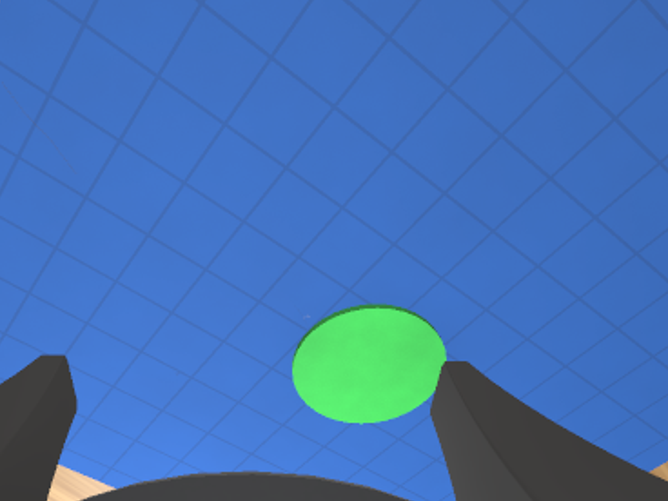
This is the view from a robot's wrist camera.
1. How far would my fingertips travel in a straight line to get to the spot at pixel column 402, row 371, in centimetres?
The spot at pixel column 402, row 371 is 20.5 cm away.
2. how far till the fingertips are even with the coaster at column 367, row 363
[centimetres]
13.9 cm ahead.
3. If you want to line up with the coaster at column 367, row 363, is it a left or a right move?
My answer: right.
